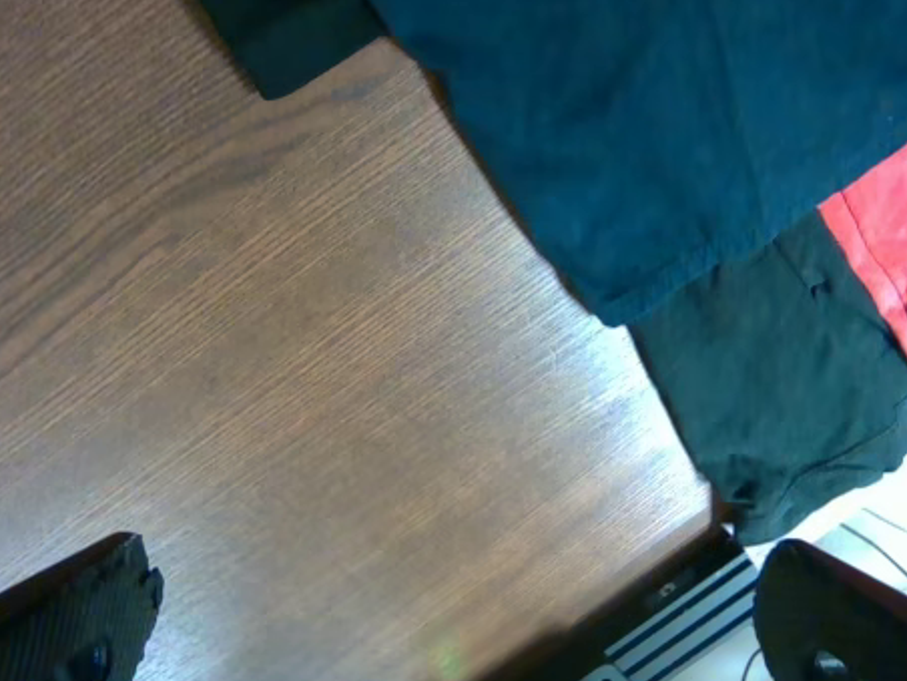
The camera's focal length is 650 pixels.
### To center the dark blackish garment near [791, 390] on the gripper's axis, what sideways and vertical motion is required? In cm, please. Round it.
right 18 centimeters, then down 10 centimeters

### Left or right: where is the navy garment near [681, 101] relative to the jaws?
right

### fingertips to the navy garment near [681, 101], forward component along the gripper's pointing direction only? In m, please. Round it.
0.20 meters

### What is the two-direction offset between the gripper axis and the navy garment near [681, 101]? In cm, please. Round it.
right 9 centimeters, then up 5 centimeters

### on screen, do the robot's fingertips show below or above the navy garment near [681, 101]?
below

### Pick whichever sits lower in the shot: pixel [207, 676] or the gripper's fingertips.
pixel [207, 676]

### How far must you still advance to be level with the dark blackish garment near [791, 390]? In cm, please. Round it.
23 centimeters

